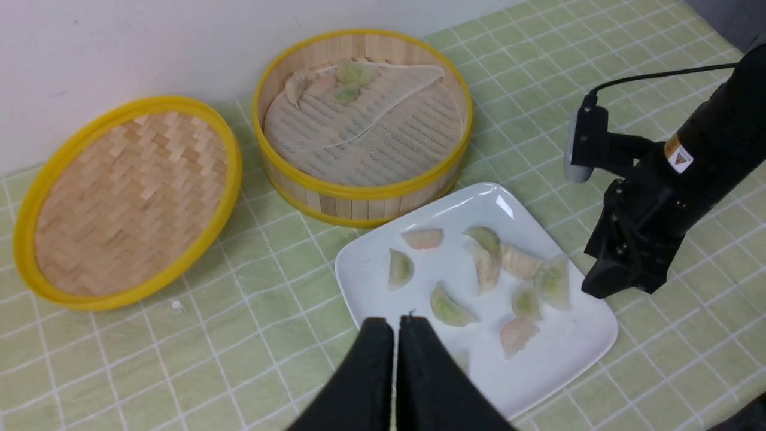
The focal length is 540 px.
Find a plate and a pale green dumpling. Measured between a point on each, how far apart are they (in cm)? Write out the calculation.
Plate: at (519, 381), depth: about 52.9 cm
Pale green dumpling: at (450, 313), depth: about 55.2 cm
Offset in the image plane: about 8.9 cm
Depth offset = 55.2 - 52.9 = 2.3 cm
Distance = sqrt(offset in the image plane^2 + depth offset^2) = sqrt(8.9^2 + 2.3^2) = 9.2 cm
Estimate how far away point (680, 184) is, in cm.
41.0
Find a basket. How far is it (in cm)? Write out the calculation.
Pixel: (347, 205)
Edges: (262, 153), (470, 97)
Apparent span = sqrt((470 - 262)^2 + (153 - 97)^2) = 215 px
Actual span: about 25.2 cm
Depth = focal length * actual span / apparent span = 540 * 25.2 / 215 = 63.3 cm
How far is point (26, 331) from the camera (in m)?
0.545
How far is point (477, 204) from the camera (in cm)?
63.0
